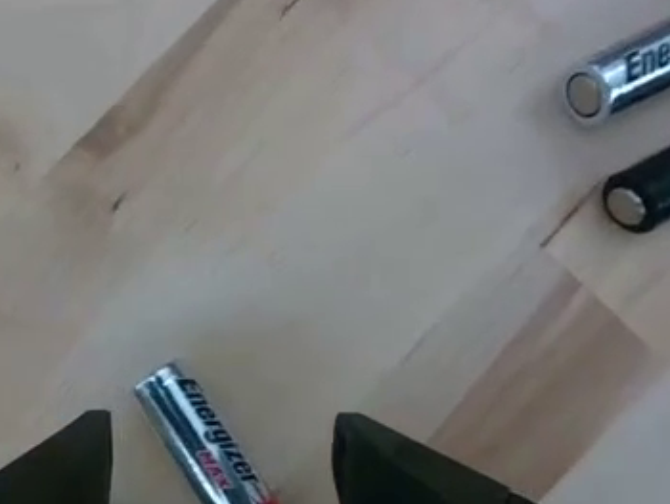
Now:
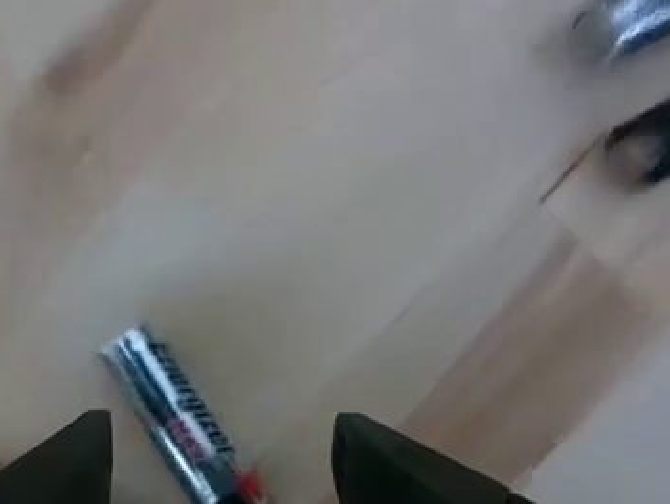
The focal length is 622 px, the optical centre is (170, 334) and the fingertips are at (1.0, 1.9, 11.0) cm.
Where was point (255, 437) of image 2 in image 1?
[277, 466]
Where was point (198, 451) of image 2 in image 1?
[223, 479]
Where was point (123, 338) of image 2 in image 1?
[155, 375]
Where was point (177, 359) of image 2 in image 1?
[204, 394]
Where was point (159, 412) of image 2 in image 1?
[189, 444]
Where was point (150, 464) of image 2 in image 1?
[179, 492]
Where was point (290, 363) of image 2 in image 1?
[308, 397]
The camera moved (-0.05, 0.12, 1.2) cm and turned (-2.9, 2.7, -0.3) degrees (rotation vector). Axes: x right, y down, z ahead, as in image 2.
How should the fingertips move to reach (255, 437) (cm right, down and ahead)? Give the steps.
In image 1: (277, 466)
Lens distortion: small
Corrected for the turn = (277, 466) rotated by (2.9, -2.7, 0.3) degrees = (246, 433)
Disparity in x = 246 - 255 = -9 px, too small to triangulate
Estimated depth: about 13.0 cm
Right of the camera = (x - centre x) * depth / focal length = (255 - 170) * 13.0 / 622 = 1.8 cm
Down from the camera = (y - centre y) * depth / focal length = (437 - 334) * 13.0 / 622 = 2.2 cm
From the fingertips = (right, down, depth) - fingertips = (1.8, 2.2, 13.0) - (1.0, 1.9, 11.0) = (0.8, 0.3, 2.0) cm
If I closed now, would that point be between the fingertips? no
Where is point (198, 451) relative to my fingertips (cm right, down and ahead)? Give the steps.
In image 1: (223, 479)
Lens distortion: small
Corrected for the turn = (223, 479) rotated by (2.9, -2.7, 0.3) degrees = (193, 446)
Disparity in x = 193 - 198 = -5 px, too small to triangulate
Estimated depth: about 12.0 cm
Right of the camera = (x - centre x) * depth / focal length = (198 - 170) * 12.0 / 622 = 0.5 cm
Down from the camera = (y - centre y) * depth / focal length = (451 - 334) * 12.0 / 622 = 2.3 cm
From the fingertips = (right, down, depth) - fingertips = (0.5, 2.3, 12.0) - (1.0, 1.9, 11.0) = (-0.5, 0.4, 1.0) cm
If I closed now, would that point be between the fingertips? maybe
